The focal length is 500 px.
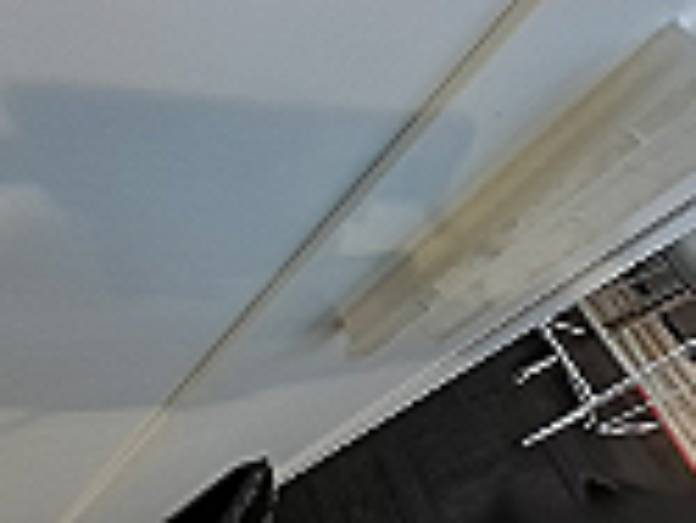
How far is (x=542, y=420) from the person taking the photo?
1908 mm

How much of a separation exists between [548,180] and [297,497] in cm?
115.2

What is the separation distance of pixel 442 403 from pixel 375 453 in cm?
37.4

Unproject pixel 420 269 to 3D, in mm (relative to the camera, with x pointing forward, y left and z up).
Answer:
(251, -36, -4)

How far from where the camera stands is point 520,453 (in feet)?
5.645

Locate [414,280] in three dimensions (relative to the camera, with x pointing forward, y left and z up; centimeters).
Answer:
(25.1, -3.3, -1.0)

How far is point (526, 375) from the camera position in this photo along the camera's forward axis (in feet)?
6.625

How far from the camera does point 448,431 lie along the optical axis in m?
1.590

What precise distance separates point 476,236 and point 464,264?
14 millimetres

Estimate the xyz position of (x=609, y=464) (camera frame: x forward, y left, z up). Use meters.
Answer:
(1.982, -1.038, -0.808)

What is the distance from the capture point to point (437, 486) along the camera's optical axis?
1428mm

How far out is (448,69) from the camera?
0.160 meters

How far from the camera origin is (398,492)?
134.2 centimetres

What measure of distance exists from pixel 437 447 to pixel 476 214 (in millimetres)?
1436

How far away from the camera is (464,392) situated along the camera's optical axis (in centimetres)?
175.5

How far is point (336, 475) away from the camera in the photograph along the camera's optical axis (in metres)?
1.266

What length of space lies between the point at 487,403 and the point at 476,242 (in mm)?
1701
